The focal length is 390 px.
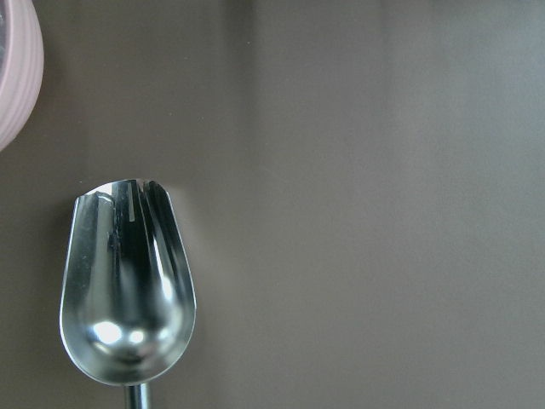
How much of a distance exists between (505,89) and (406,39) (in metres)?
0.089

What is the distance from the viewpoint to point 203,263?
318 mm

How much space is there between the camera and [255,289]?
320 mm

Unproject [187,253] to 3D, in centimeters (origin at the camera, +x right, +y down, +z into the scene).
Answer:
(-6.9, 4.0, 31.7)

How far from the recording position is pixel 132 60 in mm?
308

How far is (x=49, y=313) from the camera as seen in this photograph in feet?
1.045

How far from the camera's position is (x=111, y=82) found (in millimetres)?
309

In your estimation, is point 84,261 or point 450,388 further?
point 450,388

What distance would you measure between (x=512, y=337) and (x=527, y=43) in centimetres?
23.9

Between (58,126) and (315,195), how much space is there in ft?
0.691

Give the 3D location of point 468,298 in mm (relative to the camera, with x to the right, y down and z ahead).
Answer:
(160, 78, 323)

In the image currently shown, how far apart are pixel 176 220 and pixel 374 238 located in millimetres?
160

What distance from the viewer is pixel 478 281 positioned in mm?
322

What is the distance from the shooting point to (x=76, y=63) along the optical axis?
30.7cm

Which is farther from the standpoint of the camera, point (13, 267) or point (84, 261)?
point (13, 267)

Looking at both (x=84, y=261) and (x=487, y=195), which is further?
(x=487, y=195)

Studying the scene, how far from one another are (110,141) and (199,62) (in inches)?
3.69

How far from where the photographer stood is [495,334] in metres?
0.325

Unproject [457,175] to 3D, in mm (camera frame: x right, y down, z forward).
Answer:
(148, -22, 316)

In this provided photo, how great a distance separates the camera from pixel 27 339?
0.319m

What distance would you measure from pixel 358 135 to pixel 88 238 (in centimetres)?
22.1
